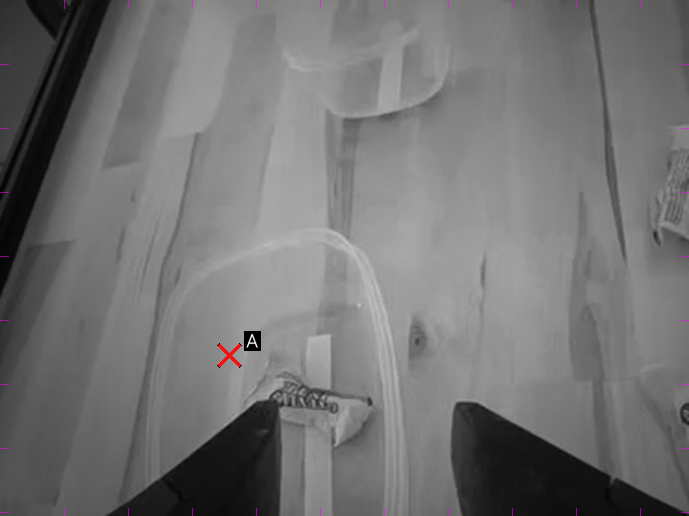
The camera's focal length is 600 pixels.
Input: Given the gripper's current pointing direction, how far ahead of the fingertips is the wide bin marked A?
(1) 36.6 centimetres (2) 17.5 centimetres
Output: (2)
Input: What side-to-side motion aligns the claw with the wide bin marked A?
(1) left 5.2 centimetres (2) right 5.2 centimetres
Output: (1)
